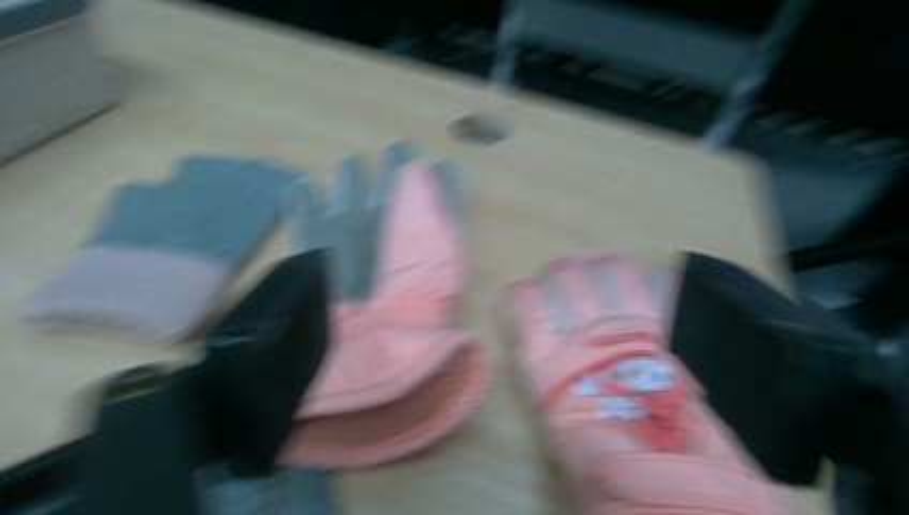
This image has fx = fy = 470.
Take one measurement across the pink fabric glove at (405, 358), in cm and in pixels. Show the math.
Actual size ≈ 13.2 cm
Edges: (369, 464), (454, 219)
Size in pixels = √((454 - 369)² + (464 - 219)²) = 259 px
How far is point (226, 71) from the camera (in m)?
0.442
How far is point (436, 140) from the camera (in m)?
0.406
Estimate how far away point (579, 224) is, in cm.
35.0
